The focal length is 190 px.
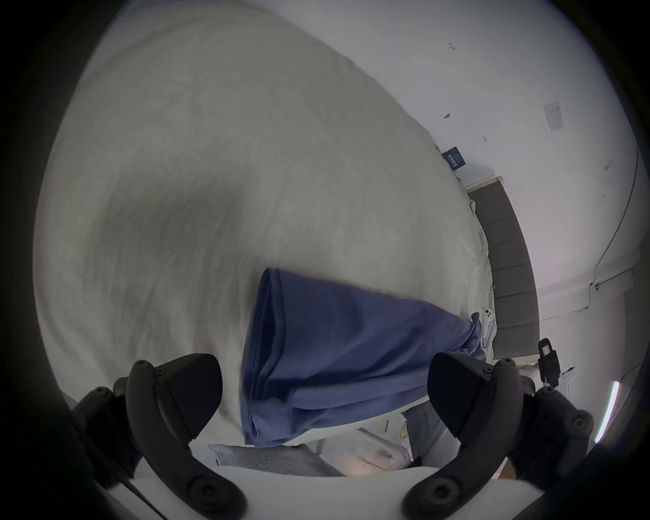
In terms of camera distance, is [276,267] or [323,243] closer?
[276,267]

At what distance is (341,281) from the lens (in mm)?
163

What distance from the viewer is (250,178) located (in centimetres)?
13.1

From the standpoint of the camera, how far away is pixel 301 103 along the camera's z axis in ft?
0.63

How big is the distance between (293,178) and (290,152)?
0.105 feet

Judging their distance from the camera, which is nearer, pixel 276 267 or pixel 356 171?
pixel 276 267

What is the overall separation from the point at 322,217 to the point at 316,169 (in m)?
0.05

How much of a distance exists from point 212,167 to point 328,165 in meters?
0.12

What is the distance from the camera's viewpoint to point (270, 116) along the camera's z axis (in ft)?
0.51

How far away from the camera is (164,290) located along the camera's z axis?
0.08m

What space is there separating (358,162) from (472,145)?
4.033 ft

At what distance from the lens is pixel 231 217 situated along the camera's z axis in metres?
0.12

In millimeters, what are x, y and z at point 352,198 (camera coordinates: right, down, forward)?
(29, -68, 201)

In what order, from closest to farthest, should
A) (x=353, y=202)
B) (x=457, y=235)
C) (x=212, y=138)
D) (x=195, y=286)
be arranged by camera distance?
(x=195, y=286) < (x=212, y=138) < (x=353, y=202) < (x=457, y=235)

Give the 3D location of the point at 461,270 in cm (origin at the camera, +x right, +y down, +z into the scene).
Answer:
(37.9, 2.8, 45.2)

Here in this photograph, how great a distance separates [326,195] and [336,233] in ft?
0.13

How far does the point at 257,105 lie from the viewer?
0.15 meters

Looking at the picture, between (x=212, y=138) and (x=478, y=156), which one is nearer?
(x=212, y=138)

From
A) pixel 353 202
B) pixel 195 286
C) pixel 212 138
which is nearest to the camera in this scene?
pixel 195 286

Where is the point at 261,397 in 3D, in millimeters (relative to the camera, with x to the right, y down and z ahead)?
(-40, 86, 96)

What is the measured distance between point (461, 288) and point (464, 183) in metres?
1.18

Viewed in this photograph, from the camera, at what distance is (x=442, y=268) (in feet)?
1.13

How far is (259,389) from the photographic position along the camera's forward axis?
9.7cm
